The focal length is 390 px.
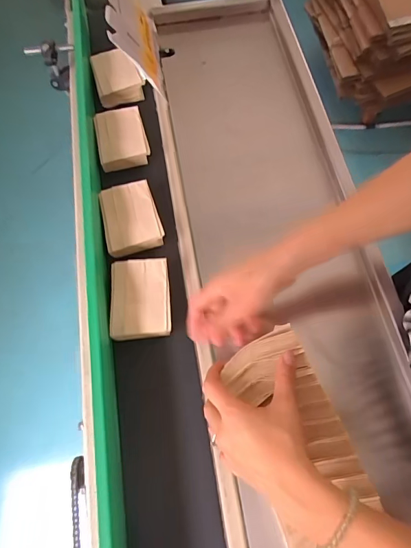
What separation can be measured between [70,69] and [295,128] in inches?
23.28

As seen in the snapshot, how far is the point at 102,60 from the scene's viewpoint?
2.373 ft

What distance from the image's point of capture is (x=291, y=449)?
12.92 inches

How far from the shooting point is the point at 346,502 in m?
0.30

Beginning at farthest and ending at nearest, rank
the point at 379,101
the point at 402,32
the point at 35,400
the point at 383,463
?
the point at 35,400 → the point at 379,101 → the point at 402,32 → the point at 383,463

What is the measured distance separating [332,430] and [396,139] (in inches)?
65.55

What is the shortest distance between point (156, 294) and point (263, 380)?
0.617ft

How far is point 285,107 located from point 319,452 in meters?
0.90

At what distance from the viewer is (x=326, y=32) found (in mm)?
1596

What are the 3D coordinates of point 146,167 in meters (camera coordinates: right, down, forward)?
(-0.091, -0.171, 0.643)

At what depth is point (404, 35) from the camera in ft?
4.37

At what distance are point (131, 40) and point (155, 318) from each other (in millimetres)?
467

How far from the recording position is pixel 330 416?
1.295 feet

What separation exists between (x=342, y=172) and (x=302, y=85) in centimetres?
30.9

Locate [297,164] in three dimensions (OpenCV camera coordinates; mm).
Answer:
(279, -326, 1149)

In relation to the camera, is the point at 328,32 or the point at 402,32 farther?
the point at 328,32

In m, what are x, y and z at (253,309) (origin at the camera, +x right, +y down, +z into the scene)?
(0.053, 0.037, 0.413)

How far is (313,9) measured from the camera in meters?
1.65

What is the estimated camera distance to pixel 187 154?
1.05 m

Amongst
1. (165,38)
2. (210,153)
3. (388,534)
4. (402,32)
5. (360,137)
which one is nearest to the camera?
(388,534)

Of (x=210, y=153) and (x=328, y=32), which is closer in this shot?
(x=210, y=153)

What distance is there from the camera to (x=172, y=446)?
0.77m

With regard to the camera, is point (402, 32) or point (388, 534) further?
point (402, 32)
